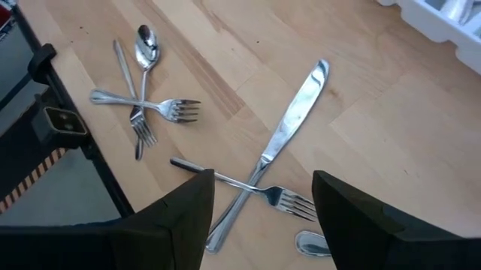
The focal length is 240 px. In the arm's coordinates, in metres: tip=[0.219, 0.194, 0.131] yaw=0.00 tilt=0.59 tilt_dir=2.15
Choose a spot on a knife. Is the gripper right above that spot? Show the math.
Knife: pixel (289, 135)
Where the gripper would land: (302, 172)
Error right in the image ≈ -0.011 m
Error up in the image ≈ 0.037 m
Image right, in the arm's axes = (cos(yaw), sin(yaw)) = (cos(0.00), sin(0.00)) = (1.000, 0.000)
Image up, in the arm's axes = (-sin(yaw), cos(yaw)) = (0.000, 1.000)
Move = error right × image right + error up × image up = -0.011 × (1.000, 0.000) + 0.037 × (0.000, 1.000) = (-0.011, 0.037) m
New position = tip + move = (0.219, 0.194) + (-0.011, 0.037) = (0.208, 0.231) m
Length of the move = √((-0.011)² + 0.037²) = 0.039 m
Lined up (within 0.02 m)? 0.039 ≥ 0.02, so no
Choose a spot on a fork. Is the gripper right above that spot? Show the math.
Fork: pixel (263, 190)
Where the gripper would land: (302, 172)
Error right in the image ≈ -0.038 m
Error up in the image ≈ -0.019 m
Image right, in the arm's axes = (cos(yaw), sin(yaw)) = (cos(0.00), sin(0.00)) = (1.000, 0.000)
Image up, in the arm's axes = (-sin(yaw), cos(yaw)) = (0.000, 1.000)
Move = error right × image right + error up × image up = -0.038 × (1.000, 0.000) + (-0.019) × (0.000, 1.000) = (-0.038, -0.019) m
New position = tip + move = (0.219, 0.194) + (-0.038, -0.019) = (0.181, 0.175) m
Length of the move = √((-0.038)² + (-0.019)²) = 0.042 m
Lined up (within 0.02 m)? 0.042 ≥ 0.02, so no
